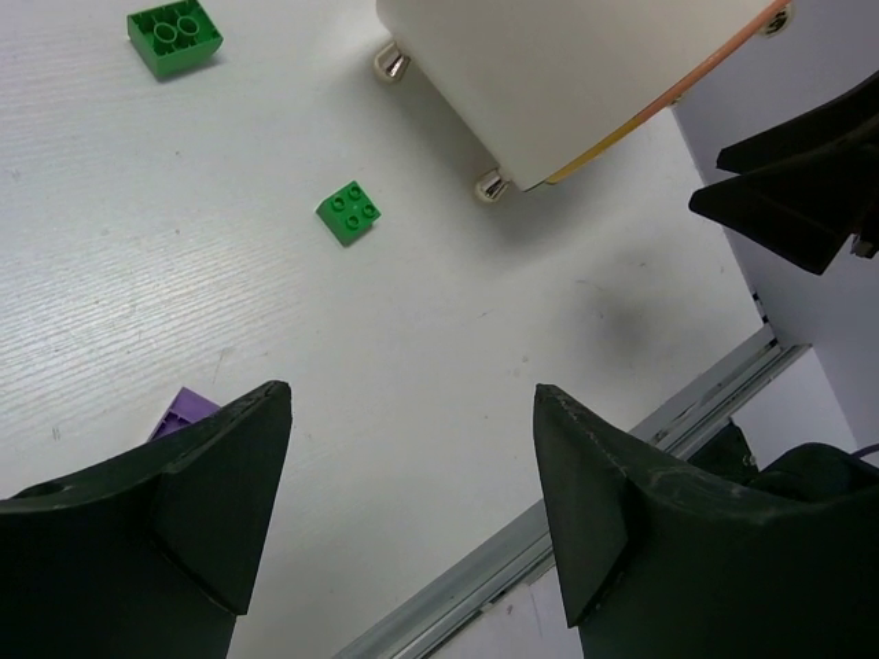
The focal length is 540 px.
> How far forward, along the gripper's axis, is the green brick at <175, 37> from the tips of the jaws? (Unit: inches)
11.1 in in the pointing direction.
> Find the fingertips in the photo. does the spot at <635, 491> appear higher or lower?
In the photo, the spot at <635, 491> appears lower than the fingertips.
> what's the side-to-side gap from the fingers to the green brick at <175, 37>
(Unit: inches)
6.3 in to the left to line up with the green brick at <175, 37>.
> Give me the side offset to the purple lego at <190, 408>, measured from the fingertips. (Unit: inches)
Approximately 5.3 in to the left.
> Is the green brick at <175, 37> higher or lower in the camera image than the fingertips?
The green brick at <175, 37> is higher in the camera image.
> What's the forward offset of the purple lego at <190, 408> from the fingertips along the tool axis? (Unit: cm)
The purple lego at <190, 408>: 8.4 cm.
